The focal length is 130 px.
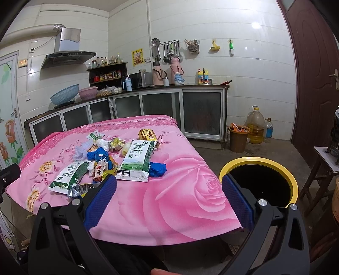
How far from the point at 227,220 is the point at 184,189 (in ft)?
0.350

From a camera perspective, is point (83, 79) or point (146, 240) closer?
point (146, 240)

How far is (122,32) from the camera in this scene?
1.914m

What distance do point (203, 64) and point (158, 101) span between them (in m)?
0.894

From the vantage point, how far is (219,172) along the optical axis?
1089 millimetres

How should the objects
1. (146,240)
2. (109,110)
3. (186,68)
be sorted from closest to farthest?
1. (146,240)
2. (186,68)
3. (109,110)

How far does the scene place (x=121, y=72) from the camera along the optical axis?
2.275m

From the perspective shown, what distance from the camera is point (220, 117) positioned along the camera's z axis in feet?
4.374

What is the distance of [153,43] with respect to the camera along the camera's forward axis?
1762mm

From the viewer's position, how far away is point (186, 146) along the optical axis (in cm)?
46.1

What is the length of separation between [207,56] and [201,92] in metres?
0.771

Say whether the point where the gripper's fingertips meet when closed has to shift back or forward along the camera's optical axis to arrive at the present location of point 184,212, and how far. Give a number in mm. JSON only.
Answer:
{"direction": "forward", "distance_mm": 67}

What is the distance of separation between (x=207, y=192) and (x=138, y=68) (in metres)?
2.425

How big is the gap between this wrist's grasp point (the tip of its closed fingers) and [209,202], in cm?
13.6

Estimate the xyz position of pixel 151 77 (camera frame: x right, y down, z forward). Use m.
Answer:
(-0.294, -0.992, 1.975)

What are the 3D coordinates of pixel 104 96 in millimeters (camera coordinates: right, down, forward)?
(-1072, -691, 1903)

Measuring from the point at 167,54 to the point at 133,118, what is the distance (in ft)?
4.971

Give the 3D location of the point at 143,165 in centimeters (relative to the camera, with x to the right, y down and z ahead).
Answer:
(-6.2, 6.6, 30.3)

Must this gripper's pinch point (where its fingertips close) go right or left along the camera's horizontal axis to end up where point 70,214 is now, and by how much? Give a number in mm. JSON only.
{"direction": "left", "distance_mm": 58}

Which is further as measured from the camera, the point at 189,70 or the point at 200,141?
the point at 189,70

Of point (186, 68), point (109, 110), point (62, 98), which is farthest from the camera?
point (109, 110)

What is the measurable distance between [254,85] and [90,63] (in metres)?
2.945

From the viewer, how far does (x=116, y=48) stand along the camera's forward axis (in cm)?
211.1

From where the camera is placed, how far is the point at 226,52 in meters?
1.438

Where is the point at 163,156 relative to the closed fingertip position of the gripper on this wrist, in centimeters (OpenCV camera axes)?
(-2.0, 2.3, 26.3)

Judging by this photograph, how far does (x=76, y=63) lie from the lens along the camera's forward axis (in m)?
1.661

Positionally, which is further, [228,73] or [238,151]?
[228,73]
